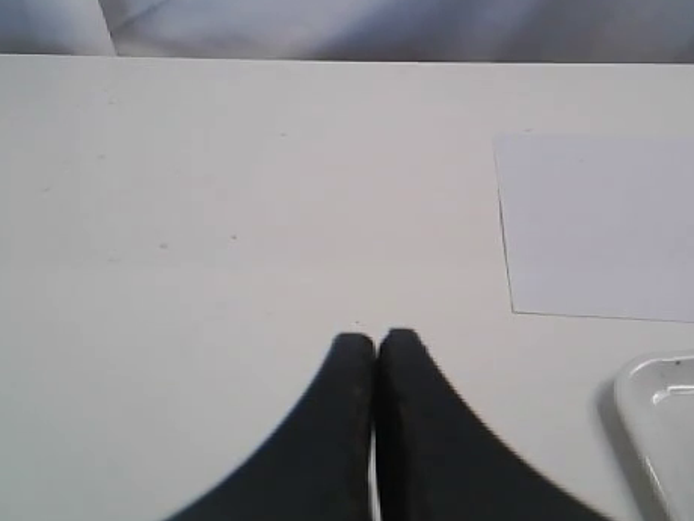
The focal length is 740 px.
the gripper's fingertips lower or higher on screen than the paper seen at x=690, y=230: Lower.
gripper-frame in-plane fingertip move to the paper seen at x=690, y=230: 0.206 meters right; 0.108 meters down.
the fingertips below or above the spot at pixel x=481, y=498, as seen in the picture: Above.
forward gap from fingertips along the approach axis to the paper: 0.352 meters.
